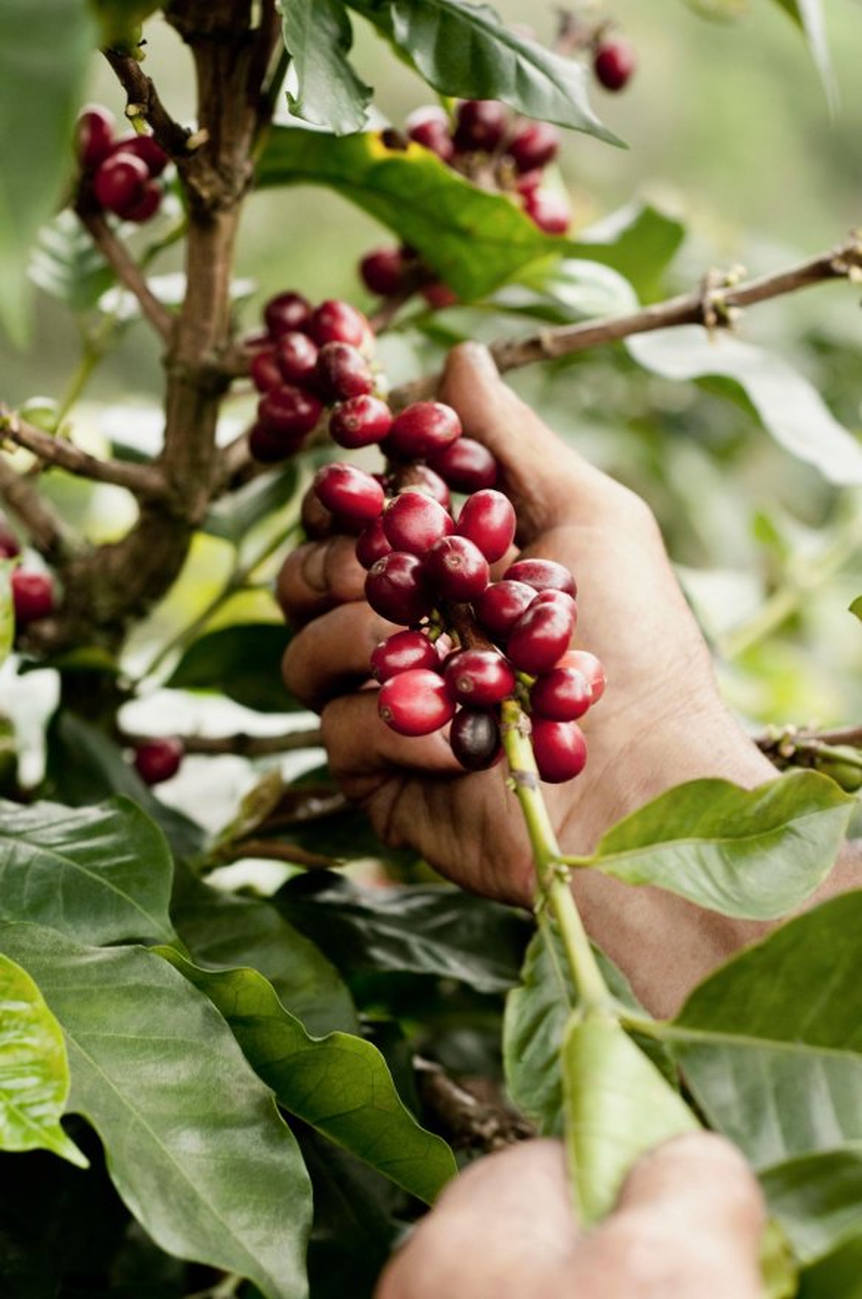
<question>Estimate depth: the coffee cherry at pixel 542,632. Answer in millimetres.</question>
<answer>371 millimetres.</answer>
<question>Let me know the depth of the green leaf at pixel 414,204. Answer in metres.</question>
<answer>0.510 metres.</answer>
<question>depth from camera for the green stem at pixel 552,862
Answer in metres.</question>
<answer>0.355 metres.</answer>
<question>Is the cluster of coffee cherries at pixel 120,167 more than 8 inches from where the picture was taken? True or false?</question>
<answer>True.</answer>
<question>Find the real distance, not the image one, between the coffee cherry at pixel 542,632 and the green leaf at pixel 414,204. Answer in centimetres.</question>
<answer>18.2 centimetres.</answer>
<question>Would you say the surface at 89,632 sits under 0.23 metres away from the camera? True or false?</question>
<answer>False.</answer>
